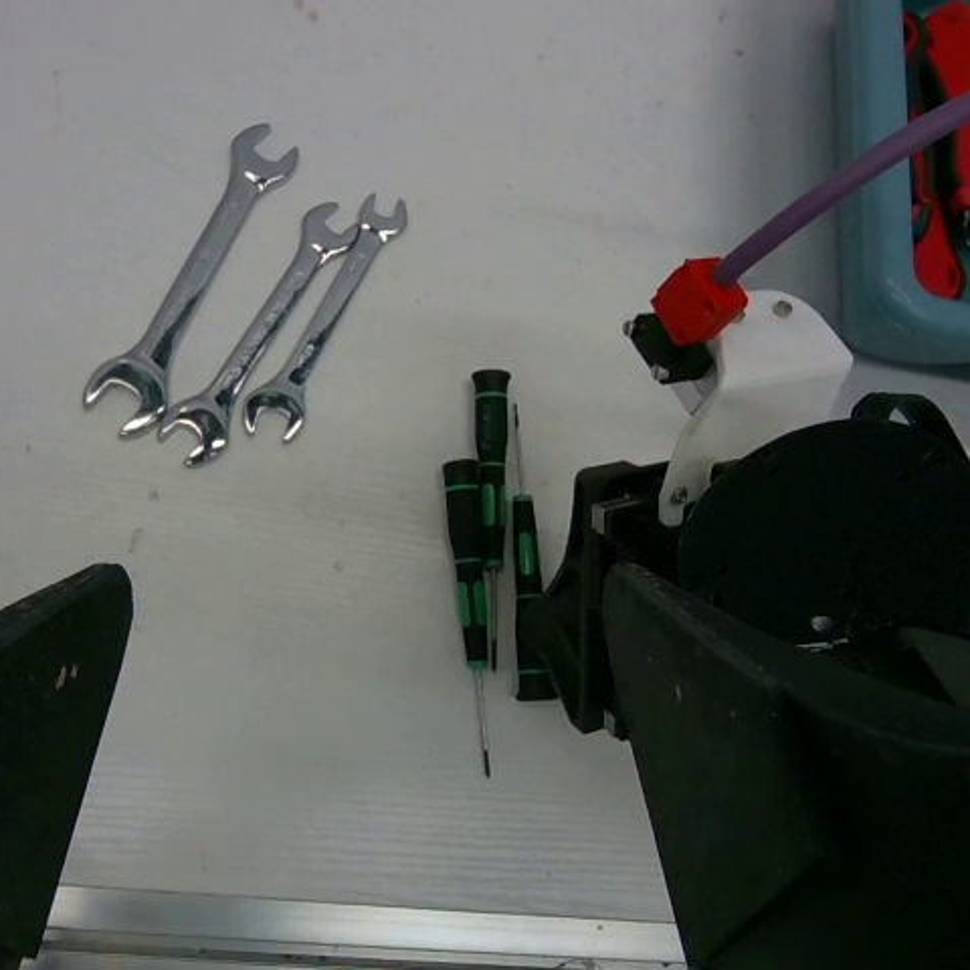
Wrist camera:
Is the metal rail at pixel (350, 930) left or right of the robot hand?
[A] right
[B] left
Answer:
B
Estimate depth: the metal rail at pixel (350, 930).
[A] 13.3 inches
[B] 3.0 inches
[C] 6.3 inches
[D] 1.4 inches
Answer:
A
